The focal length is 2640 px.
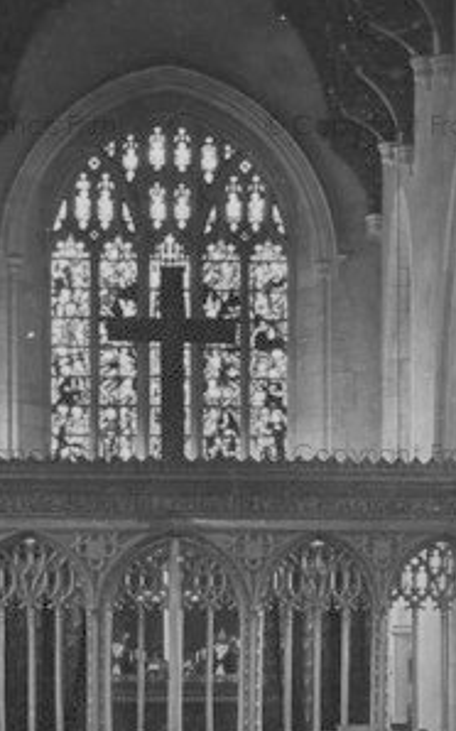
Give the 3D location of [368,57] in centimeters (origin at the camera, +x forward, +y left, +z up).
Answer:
(2460, -131, 285)

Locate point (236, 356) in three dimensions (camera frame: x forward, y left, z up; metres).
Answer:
(28.44, -0.09, 0.09)

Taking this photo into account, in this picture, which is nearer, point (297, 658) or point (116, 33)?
point (297, 658)

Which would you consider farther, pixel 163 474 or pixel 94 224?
pixel 94 224

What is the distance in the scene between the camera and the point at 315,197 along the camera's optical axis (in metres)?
27.8

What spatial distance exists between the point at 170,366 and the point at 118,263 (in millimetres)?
8796

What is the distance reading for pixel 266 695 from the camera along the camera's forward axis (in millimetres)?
20801

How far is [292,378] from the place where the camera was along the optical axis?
28.2 meters

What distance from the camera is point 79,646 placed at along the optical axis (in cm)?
2176

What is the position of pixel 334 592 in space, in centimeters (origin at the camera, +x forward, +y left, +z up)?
(1759, -71, -151)

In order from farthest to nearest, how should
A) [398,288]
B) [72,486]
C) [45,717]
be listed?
[398,288]
[45,717]
[72,486]

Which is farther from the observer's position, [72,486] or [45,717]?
[45,717]

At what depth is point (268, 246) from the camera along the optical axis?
2840 cm

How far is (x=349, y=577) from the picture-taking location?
1768cm

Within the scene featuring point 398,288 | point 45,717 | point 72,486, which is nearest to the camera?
point 72,486

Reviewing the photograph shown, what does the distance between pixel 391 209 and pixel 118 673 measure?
23.3ft

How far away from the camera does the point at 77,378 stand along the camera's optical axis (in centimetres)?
2824

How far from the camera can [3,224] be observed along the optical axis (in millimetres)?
27524

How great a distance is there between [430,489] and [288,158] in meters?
10.8

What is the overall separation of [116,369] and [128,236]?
1.43m

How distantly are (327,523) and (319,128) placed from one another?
34.6ft

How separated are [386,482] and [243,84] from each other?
36.5 feet

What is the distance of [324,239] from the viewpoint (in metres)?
27.7
